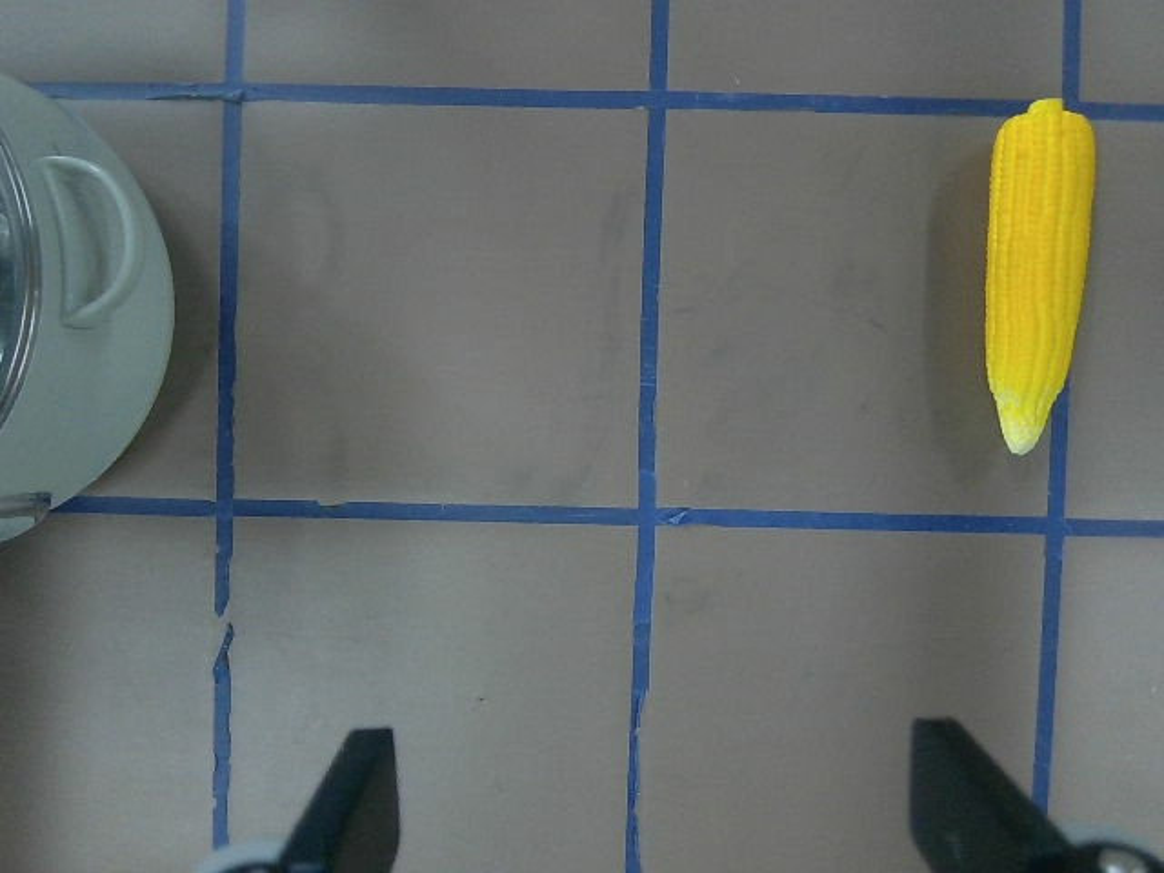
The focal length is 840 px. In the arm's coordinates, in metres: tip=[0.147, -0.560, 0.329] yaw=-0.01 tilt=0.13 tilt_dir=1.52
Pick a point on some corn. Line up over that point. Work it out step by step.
Corn: at (1044, 146)
Going straight down, the gripper lands at: (610, 556)
Error right in the picture ~ 0.230 m
Error up in the picture ~ 0.212 m
Picture right, in the arm's axes = (cos(yaw), sin(yaw)) = (cos(-0.01), sin(-0.01)) = (1.000, -0.010)
Picture up, in the arm's axes = (-sin(yaw), cos(yaw)) = (0.010, 1.000)
Move = error right * picture right + error up * picture up = 0.230 * (1.000, -0.010) + 0.212 * (0.010, 1.000) = (0.232, 0.210) m
Target = tip + move = (0.147, -0.560) + (0.232, 0.210) = (0.379, -0.350) m
Length of the move = sqrt(0.232**2 + 0.210**2) = 0.313 m
Lined up to begin with (within 0.02 m)? 0.313 >= 0.02, so no
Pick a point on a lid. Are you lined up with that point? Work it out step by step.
Lid: at (19, 235)
Going straight down, the gripper lands at: (610, 556)
Error right in the picture ~ -0.241 m
Error up in the picture ~ 0.154 m
Picture right, in the arm's axes = (cos(yaw), sin(yaw)) = (cos(-0.01), sin(-0.01)) = (1.000, -0.010)
Picture up, in the arm's axes = (-sin(yaw), cos(yaw)) = (0.010, 1.000)
Move = error right * picture right + error up * picture up = -0.241 * (1.000, -0.010) + 0.154 * (0.010, 1.000) = (-0.239, 0.156) m
Target = tip + move = (0.147, -0.560) + (-0.239, 0.156) = (-0.092, -0.404) m
Length of the move = sqrt((-0.239)**2 + 0.156**2) = 0.285 m
Lined up (within 0.02 m)? 0.285 >= 0.02, so no
